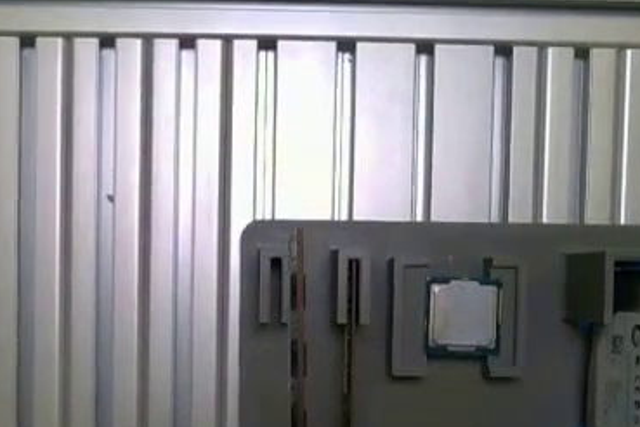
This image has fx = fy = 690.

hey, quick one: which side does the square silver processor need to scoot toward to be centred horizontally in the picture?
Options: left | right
left
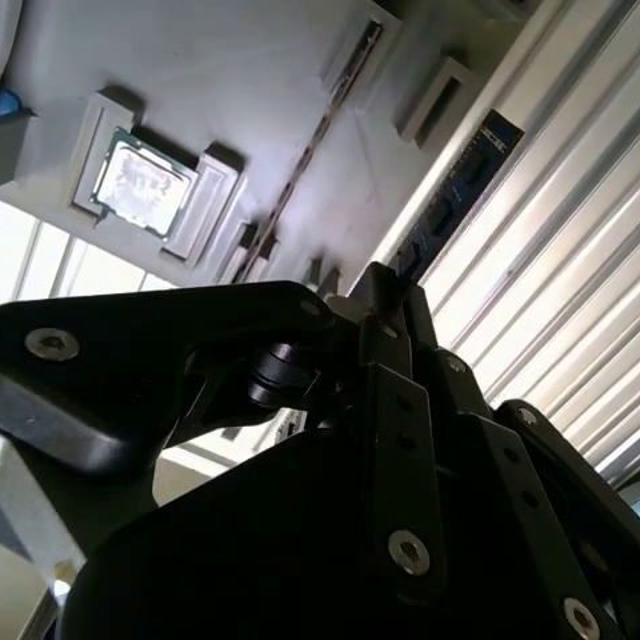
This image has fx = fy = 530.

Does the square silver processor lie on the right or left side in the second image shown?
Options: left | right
left
